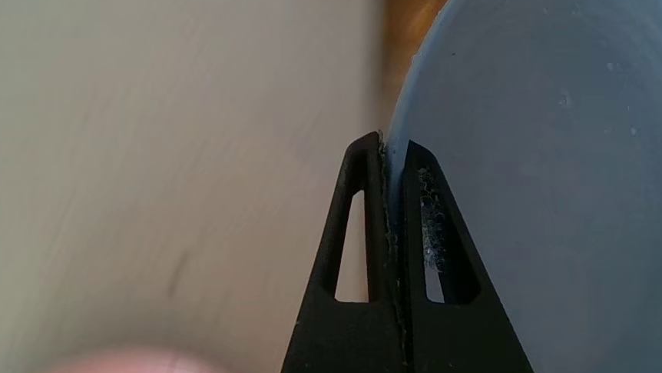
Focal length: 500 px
Please estimate how far the surface at x=186, y=71 lies from the surface at x=335, y=56. Report lengths in cm.
Answer: 9.7
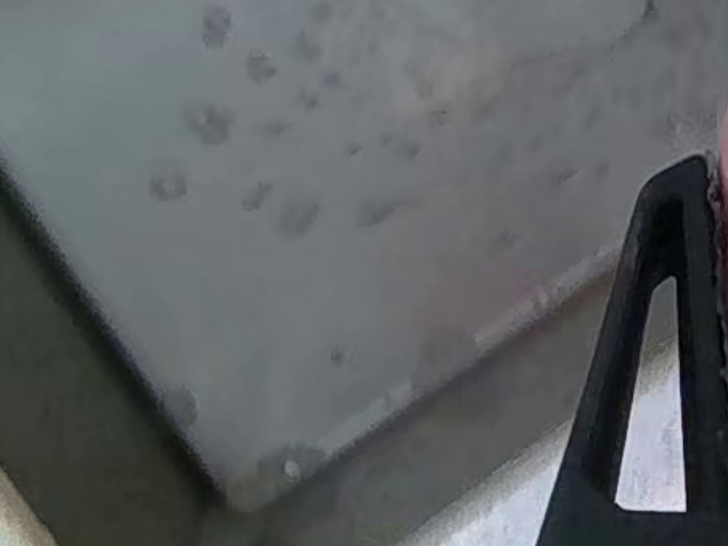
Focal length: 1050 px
Please estimate how far the surface at x=593, y=42 lies from the surface at x=188, y=138. Report lengths in cm.
Answer: 20.4
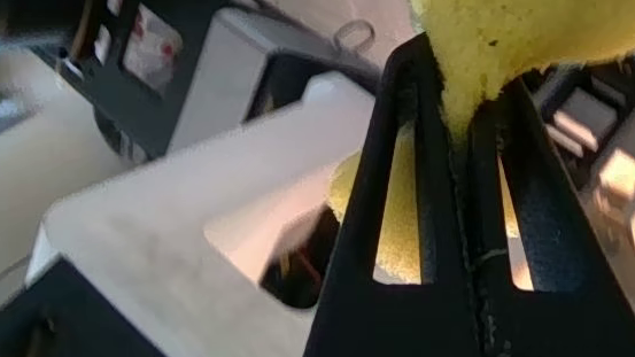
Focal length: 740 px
Please estimate how far the surface at x=302, y=49 lies from the surface at x=216, y=158. Report lengths in cm.
Answer: 16.0
